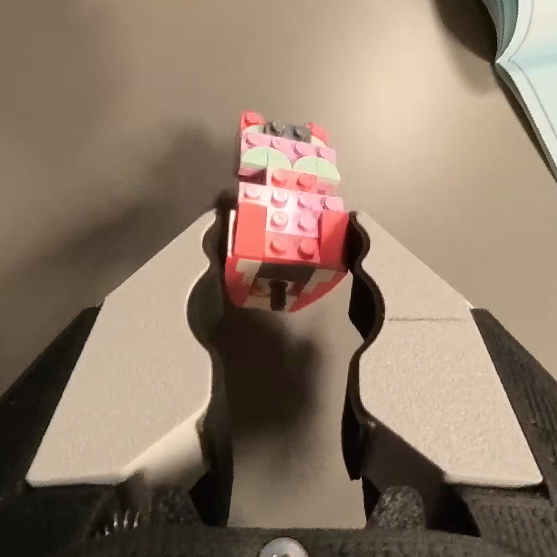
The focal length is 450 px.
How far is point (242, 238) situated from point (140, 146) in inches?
3.68

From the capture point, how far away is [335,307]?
16.8cm

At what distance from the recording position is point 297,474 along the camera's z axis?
149mm

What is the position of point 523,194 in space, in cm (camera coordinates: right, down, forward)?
(10.5, -3.6, 18.7)

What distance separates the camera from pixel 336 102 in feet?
0.655

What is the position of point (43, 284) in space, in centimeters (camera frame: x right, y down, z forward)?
(-8.6, 0.1, 16.7)

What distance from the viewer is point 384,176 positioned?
0.615ft

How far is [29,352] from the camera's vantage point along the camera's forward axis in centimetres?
15.9

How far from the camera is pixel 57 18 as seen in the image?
0.210m

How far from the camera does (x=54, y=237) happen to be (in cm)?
17.4

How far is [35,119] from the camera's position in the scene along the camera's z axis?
191 mm

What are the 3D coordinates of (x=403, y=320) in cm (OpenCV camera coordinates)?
(2.6, 0.8, 9.1)

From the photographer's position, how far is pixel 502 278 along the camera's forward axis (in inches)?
6.84
